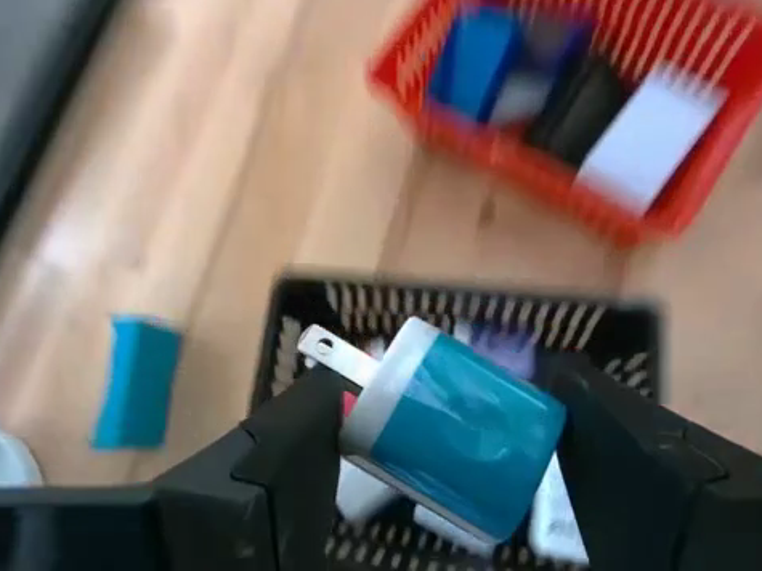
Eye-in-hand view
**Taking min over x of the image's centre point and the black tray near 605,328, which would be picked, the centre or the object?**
the centre

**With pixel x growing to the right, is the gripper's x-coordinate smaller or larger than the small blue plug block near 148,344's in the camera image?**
larger

